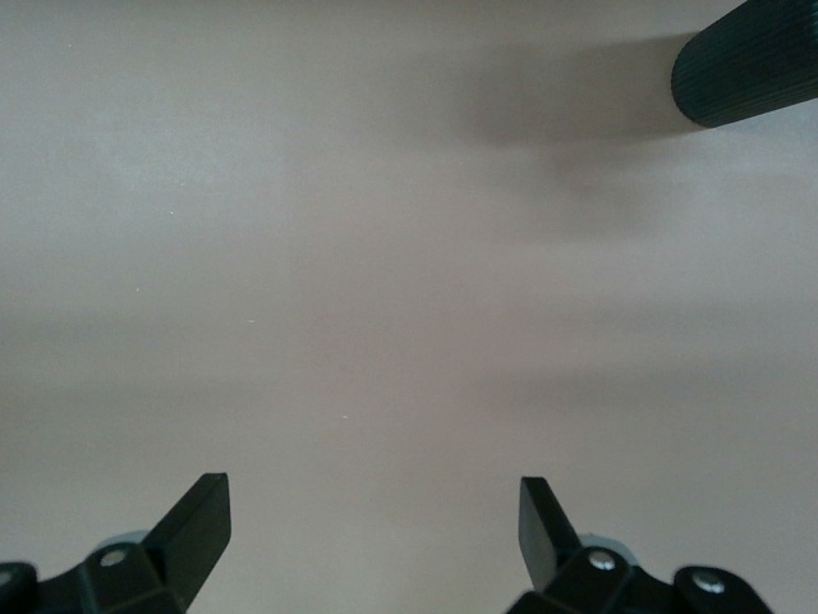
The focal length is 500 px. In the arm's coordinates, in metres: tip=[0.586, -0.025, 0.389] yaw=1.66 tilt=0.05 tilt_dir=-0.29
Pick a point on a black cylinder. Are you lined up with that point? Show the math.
Black cylinder: pixel (750, 64)
Going straight down, the gripper lands at: (405, 306)
Error right in the image: about 0.273 m
Error up in the image: about 0.209 m
Image right, in the arm's axes = (cos(yaw), sin(yaw)) = (cos(1.66), sin(1.66)) = (-0.089, 0.996)
Image up, in the arm's axes = (-sin(yaw), cos(yaw)) = (-0.996, -0.089)
Move = error right * image right + error up * image up = 0.273 * (-0.089, 0.996) + 0.209 * (-0.996, -0.089) = (-0.232, 0.253) m
New position = tip + move = (0.586, -0.025) + (-0.232, 0.253) = (0.354, 0.228) m
Distance to move = sqrt((-0.232)^2 + 0.253^2) = 0.343 m
Lined up (within 0.02 m)? 0.343 >= 0.02, so no
